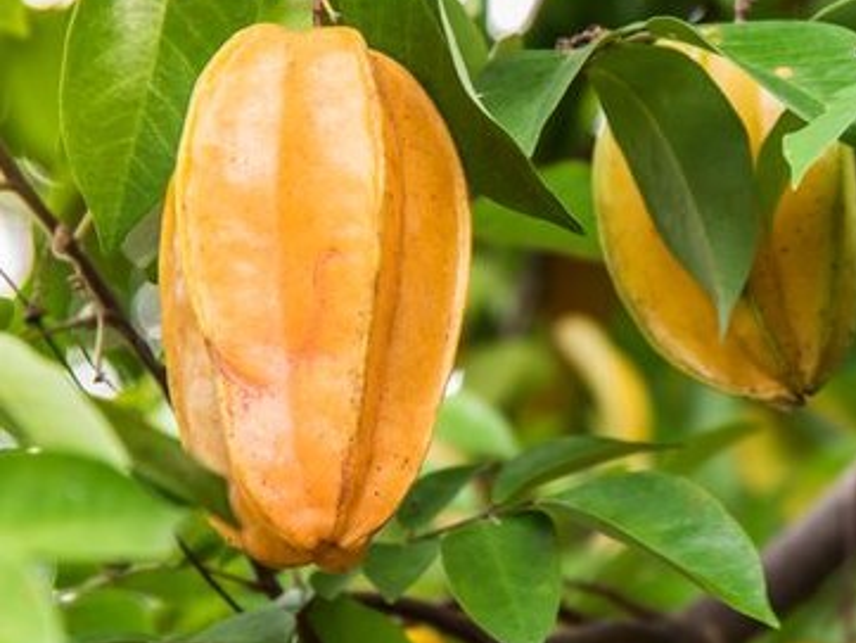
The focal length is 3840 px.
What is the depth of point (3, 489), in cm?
63.6
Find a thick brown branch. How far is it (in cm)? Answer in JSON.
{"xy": [786, 575], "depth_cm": 107.2}
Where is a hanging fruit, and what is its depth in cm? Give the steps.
Position in the image: (309, 285)
Opposite edges: (309, 561), (318, 29)
Size in the image = sqrt((318 - 309)^2 + (561 - 29)^2) = 532 px
True size: about 10.0 cm
Depth = focal length * true size / size in the image = 3840 * 10.0 / 532 = 72.2 cm
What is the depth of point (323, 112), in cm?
73.2
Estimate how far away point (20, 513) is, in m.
0.634
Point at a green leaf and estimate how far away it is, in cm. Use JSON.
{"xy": [420, 22], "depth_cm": 77.0}
